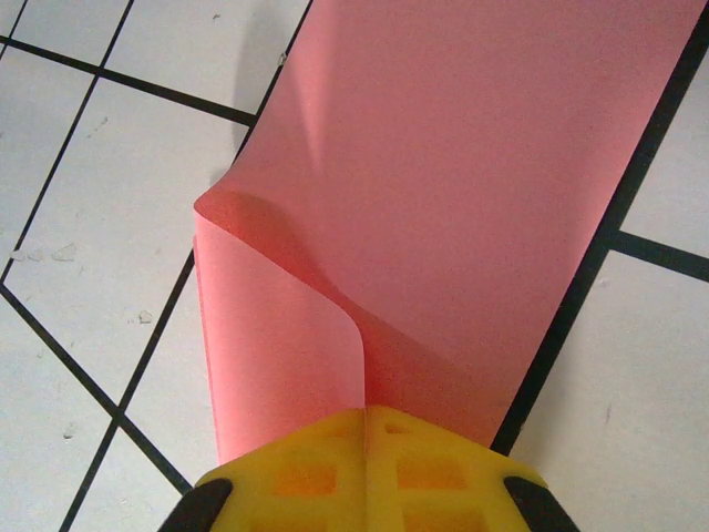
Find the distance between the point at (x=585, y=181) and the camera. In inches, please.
3.4 inches
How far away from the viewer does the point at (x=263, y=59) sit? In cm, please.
13.7 centimetres
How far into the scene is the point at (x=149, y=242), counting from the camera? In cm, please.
14.5 centimetres
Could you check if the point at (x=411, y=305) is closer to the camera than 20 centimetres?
Yes
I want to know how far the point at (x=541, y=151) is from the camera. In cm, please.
9.2 centimetres
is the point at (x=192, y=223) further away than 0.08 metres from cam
Yes
